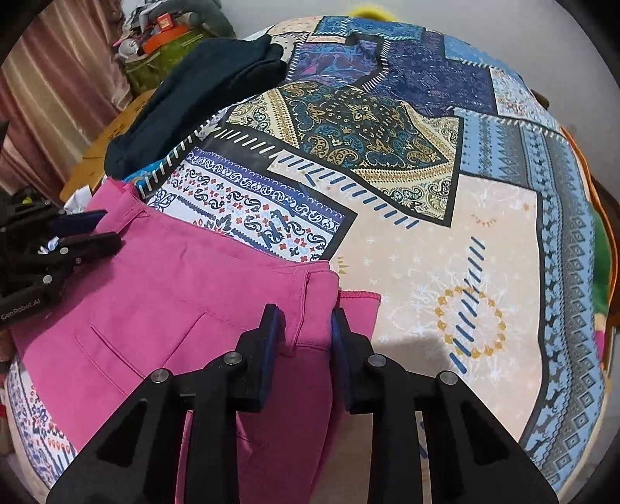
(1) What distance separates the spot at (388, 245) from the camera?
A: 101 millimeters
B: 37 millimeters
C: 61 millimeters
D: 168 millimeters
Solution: D
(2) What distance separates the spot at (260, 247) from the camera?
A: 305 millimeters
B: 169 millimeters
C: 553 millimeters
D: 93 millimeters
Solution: B
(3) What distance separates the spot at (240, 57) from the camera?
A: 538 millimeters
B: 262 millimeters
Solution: B
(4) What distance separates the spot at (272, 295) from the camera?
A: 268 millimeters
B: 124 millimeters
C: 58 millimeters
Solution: B
